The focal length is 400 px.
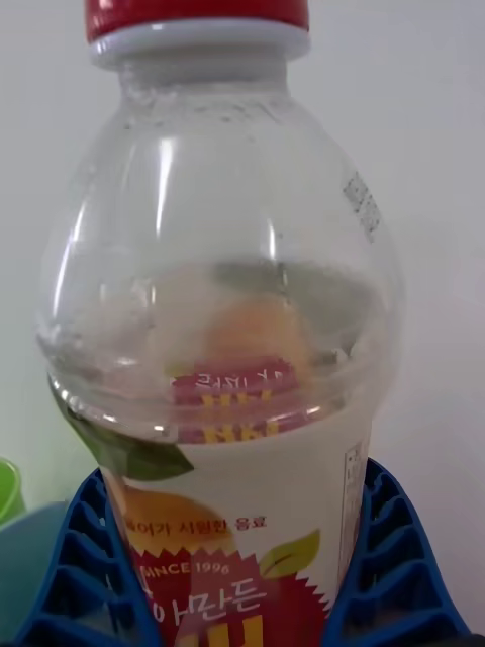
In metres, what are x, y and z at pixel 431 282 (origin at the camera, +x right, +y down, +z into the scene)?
(0.145, -0.033, 0.296)

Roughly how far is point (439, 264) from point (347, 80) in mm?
151

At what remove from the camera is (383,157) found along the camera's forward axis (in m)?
0.29

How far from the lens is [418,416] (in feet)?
1.01

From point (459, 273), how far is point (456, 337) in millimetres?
46

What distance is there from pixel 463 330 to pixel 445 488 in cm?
12.8

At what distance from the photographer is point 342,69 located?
0.936 feet

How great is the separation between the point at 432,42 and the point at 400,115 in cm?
5.0

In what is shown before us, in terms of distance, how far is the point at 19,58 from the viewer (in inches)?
12.54

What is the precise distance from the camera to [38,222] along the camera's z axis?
35.5 centimetres

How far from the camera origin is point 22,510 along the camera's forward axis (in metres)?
0.35

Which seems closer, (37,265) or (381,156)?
(381,156)

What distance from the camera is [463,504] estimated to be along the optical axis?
307 millimetres

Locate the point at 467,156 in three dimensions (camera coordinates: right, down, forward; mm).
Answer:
(162, -120, 277)

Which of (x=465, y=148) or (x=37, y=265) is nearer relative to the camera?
(x=465, y=148)

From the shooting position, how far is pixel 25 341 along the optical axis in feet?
1.32

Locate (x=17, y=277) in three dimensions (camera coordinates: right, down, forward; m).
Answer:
(-0.212, -0.047, 0.379)

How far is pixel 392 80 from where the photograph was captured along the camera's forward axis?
279 millimetres

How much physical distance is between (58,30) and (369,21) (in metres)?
0.24

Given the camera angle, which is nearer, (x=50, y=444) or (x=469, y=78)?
(x=469, y=78)

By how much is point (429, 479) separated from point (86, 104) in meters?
0.41
